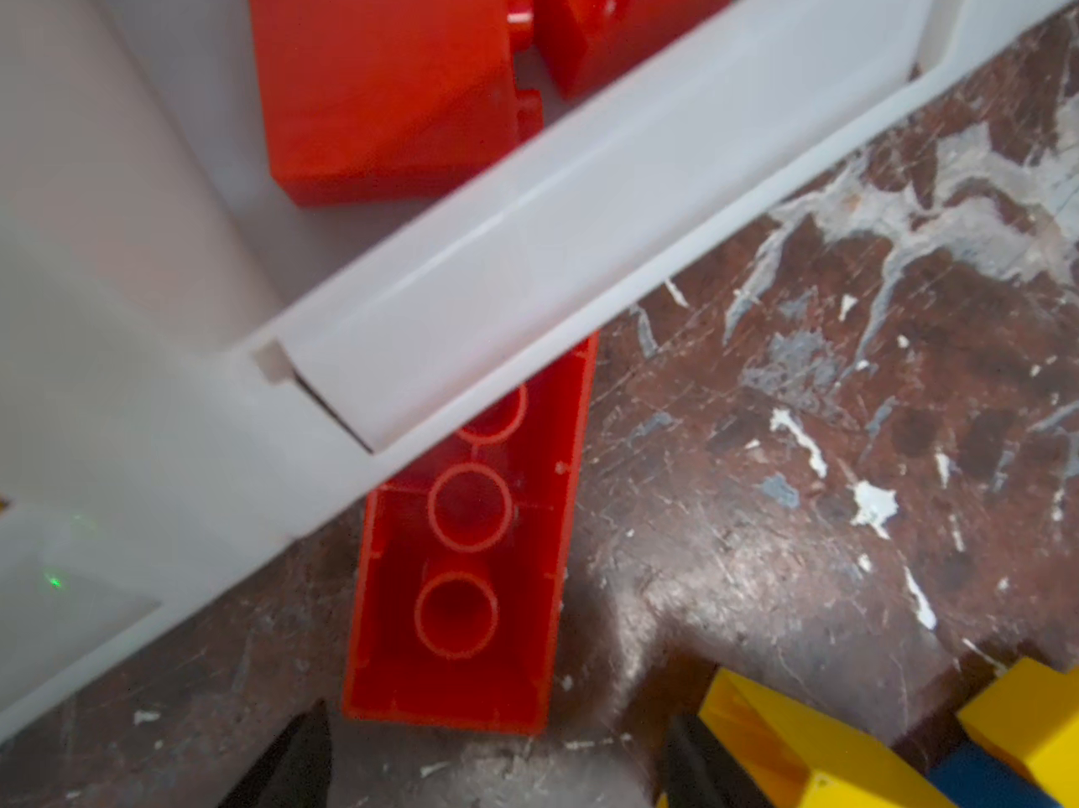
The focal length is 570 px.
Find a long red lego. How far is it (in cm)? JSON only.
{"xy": [469, 521], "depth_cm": 9.0}
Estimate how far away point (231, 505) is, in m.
0.065
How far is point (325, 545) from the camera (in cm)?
10.7
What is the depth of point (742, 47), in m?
0.063
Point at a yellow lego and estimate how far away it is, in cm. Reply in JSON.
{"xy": [1045, 721], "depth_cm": 10.8}
